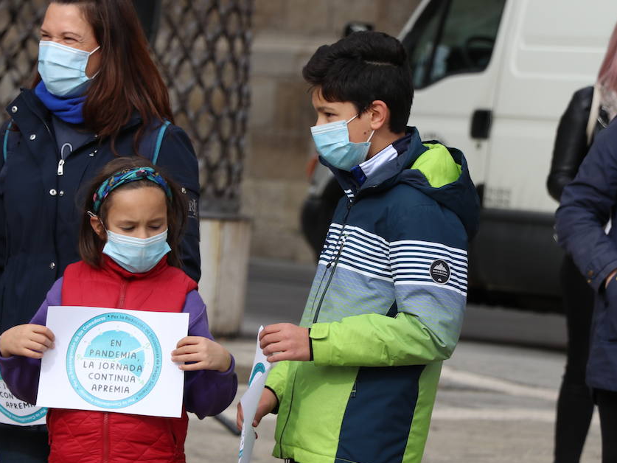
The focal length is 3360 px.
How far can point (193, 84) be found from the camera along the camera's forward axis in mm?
18361

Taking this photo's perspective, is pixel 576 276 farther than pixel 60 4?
Yes

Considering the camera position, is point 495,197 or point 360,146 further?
point 495,197

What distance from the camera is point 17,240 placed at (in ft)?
23.8

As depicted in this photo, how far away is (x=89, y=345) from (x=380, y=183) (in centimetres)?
68

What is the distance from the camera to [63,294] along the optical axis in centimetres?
686

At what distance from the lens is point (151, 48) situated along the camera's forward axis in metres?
15.4

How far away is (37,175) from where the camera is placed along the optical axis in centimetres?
722

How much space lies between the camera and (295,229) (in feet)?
102

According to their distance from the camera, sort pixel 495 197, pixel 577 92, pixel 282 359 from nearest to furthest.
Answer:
pixel 282 359 < pixel 577 92 < pixel 495 197

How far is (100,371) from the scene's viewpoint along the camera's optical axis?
22.0ft

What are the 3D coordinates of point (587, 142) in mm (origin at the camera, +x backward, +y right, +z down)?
(-11370, 942, -300)

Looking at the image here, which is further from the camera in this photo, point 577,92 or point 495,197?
point 495,197

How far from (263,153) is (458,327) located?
2459 cm

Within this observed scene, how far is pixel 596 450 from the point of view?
14.1 meters

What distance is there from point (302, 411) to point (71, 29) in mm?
1002

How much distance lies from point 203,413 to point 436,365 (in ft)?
1.67

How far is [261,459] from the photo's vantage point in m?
13.2

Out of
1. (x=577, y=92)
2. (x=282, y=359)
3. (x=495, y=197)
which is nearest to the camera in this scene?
(x=282, y=359)

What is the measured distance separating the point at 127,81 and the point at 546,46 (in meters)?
12.4

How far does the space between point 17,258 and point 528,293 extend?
1320 centimetres

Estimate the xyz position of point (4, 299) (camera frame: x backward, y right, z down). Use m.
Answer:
(-7.26, -0.66, 0.15)

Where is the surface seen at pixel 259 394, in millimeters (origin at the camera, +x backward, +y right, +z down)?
(-6744, -99, 326)
